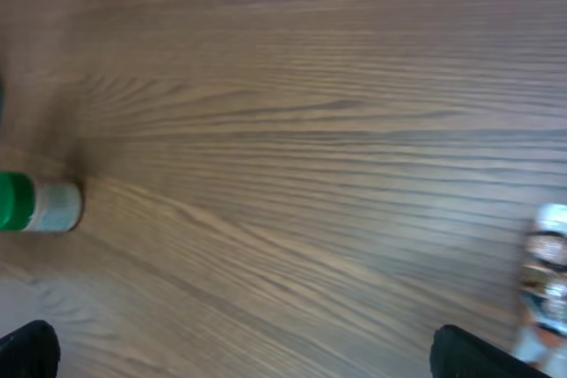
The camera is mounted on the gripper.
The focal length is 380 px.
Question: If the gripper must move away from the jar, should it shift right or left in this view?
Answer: right

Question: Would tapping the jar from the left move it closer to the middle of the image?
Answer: yes

